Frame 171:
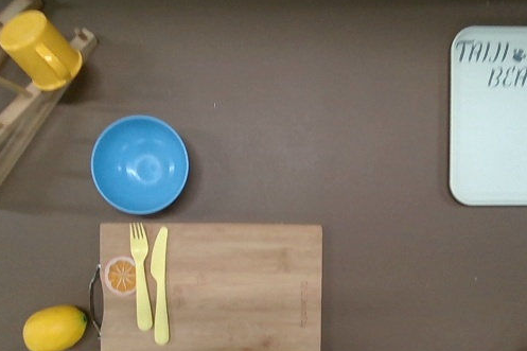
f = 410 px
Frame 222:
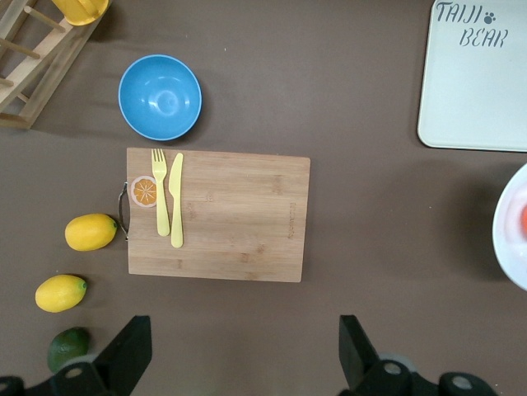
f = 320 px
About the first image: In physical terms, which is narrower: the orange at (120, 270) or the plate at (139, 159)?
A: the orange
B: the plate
A
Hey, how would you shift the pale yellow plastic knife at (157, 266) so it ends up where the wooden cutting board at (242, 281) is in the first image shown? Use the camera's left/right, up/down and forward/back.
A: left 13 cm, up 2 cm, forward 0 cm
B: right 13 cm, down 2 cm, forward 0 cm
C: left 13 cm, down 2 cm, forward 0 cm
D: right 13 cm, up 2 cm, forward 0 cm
B
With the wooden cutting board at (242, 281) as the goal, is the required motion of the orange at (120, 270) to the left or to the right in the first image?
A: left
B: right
B
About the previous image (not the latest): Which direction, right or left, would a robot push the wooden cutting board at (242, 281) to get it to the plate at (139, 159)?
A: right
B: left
B
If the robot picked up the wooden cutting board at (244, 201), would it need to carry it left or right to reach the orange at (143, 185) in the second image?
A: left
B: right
A
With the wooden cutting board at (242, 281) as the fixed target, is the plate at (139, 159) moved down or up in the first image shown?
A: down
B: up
A
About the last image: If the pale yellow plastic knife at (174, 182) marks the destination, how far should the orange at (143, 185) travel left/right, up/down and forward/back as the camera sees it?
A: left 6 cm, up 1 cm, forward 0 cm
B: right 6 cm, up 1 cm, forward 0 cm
B
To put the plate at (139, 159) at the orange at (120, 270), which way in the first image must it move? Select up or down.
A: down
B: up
A
